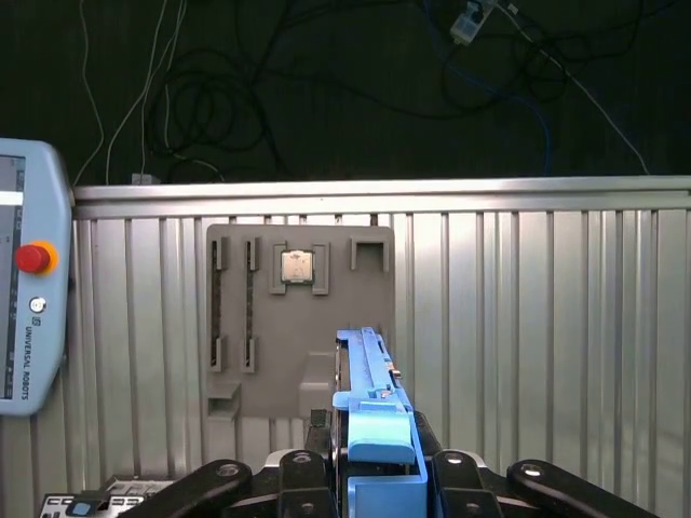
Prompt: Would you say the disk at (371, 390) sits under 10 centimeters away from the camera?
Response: no

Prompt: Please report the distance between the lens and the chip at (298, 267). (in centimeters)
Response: Its depth is about 46.4 centimeters.

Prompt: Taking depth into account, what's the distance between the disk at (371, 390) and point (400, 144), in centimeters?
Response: Close to 125.0 centimeters.

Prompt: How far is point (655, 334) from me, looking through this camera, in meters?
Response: Approximately 0.490 meters.

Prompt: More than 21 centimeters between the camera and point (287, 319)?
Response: yes

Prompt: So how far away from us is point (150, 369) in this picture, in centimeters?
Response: Estimated at 48.9 centimeters.

